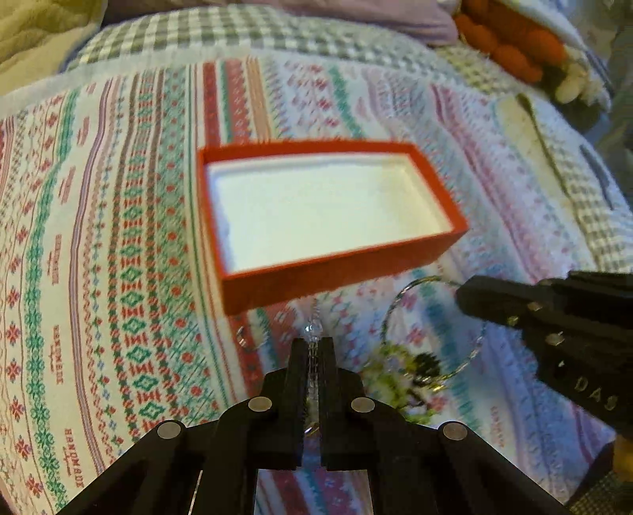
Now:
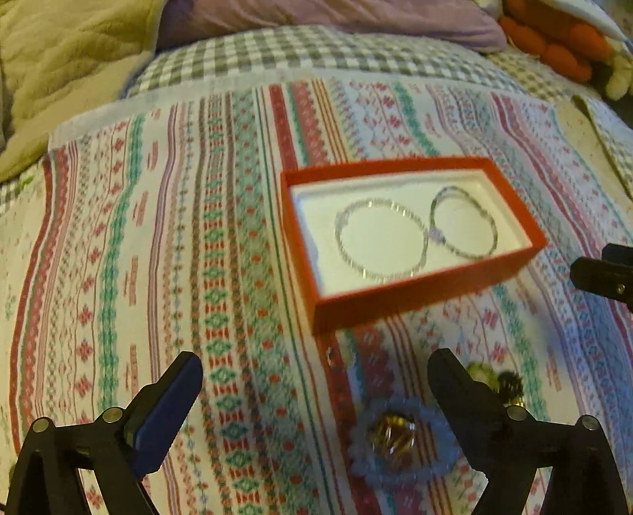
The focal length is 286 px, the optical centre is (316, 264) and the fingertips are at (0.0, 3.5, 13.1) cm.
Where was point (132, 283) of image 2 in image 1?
[55, 261]
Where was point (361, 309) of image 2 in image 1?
[270, 287]
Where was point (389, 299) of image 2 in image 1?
[300, 277]
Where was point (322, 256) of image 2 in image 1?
[234, 233]
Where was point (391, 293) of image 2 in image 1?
[301, 271]
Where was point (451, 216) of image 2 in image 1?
[372, 198]
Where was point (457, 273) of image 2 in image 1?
[371, 253]
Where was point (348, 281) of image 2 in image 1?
[259, 259]
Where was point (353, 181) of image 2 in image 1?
[273, 160]
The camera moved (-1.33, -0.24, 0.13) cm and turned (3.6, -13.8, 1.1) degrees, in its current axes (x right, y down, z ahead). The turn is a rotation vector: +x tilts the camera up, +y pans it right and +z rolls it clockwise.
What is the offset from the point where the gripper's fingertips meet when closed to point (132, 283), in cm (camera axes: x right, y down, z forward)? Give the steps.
In image 1: (55, 261)
Lens distortion: too large to triangulate
Estimated depth ≈ 20.1 cm
Right of the camera ≈ -15.3 cm
Down from the camera ≈ 1.6 cm
From the fingertips = (right, down, depth) − fingertips = (-15.3, 1.6, 20.1) − (0.0, 3.5, 13.1) = (-15.3, -1.9, 7.0) cm
Between the fingers? no
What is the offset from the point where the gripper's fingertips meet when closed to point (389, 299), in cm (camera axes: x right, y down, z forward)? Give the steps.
In image 1: (300, 277)
Lens distortion: too large to triangulate
Estimated depth ≈ 16.2 cm
Right of the camera = (x − centre x) × depth ÷ focal length = (389 − 316) × 16.2 ÷ 286 = 4.1 cm
Down from the camera = (y − centre y) × depth ÷ focal length = (299 − 264) × 16.2 ÷ 286 = 2.0 cm
From the fingertips = (right, down, depth) − fingertips = (4.1, 2.0, 16.2) − (0.0, 3.5, 13.1) = (4.1, -1.5, 3.1) cm
Between the fingers? no
